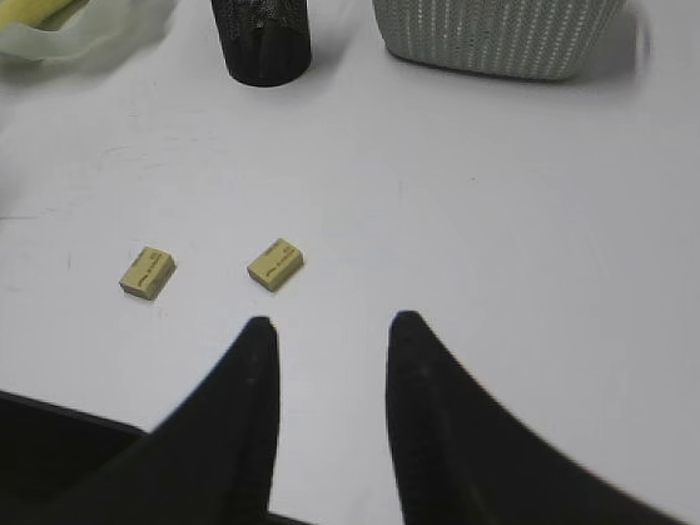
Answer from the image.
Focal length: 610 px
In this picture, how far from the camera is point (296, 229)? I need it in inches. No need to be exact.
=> 16 in
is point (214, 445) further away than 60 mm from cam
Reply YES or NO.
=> YES
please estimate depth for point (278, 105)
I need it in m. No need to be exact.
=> 0.49 m
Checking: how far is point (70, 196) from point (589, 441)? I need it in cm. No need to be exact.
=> 38 cm
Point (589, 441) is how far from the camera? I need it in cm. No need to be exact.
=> 33 cm
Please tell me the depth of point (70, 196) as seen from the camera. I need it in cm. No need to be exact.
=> 45 cm
